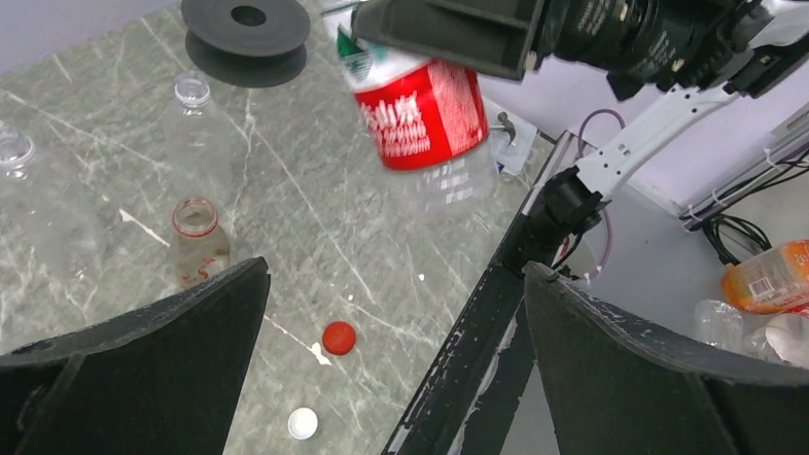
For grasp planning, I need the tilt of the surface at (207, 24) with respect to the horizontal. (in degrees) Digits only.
1
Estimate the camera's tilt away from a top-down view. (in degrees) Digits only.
36
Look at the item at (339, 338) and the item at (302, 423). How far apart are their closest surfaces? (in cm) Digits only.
6.9
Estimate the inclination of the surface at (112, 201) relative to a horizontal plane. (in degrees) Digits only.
0
